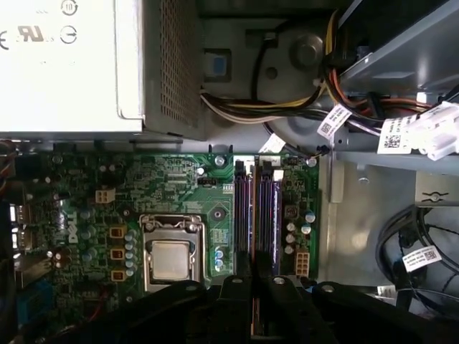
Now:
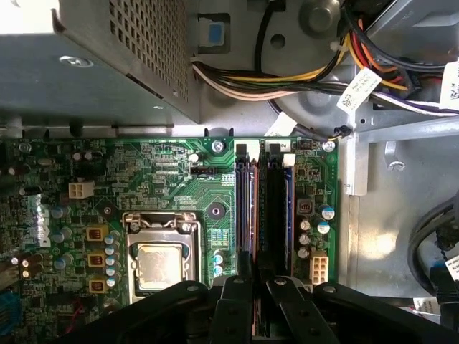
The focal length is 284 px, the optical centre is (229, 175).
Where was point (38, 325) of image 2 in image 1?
[67, 307]
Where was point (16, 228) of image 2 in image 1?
[49, 227]
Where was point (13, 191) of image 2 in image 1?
[47, 196]
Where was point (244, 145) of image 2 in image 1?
[242, 162]
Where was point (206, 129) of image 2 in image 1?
[210, 145]
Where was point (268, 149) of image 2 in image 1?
[261, 164]
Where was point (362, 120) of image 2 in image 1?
[339, 141]
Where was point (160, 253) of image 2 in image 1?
[170, 248]
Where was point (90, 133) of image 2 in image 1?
[111, 147]
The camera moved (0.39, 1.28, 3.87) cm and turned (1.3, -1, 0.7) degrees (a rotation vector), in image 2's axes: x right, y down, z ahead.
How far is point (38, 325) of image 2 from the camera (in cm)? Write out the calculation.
In image 1: (67, 307)
Lens distortion: small
Without the rotation = (67, 307) rotated by (-1.3, 1, -0.7) degrees = (73, 316)
Disparity in x = 73 - 38 = 35 px
Pixels from centre = 73 - 229 = -156 px
Depth = (focal length × move right - pixels from centre × move ahead) / disparity = (284 × 0.39 - (-156) × 3.87) / 35 = (110.76 - (-603.72)) / 35 = 714.48 / 35 = 20.4 cm
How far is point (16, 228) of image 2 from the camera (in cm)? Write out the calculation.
In image 1: (49, 227)
Lens distortion: small
Without the rotation = (49, 227) rotated by (-1.3, 1, -0.7) degrees = (56, 235)
Disparity in x = 56 - 16 = 40 px
Pixels from centre = 56 - 229 = -173 px
Depth = (focal length × move right - pixels from centre × move ahead) / disparity = (284 × 0.39 - (-173) × 3.87) / 40 = (110.76 - (-669.51)) / 40 = 780.27 / 40 = 19.5 cm
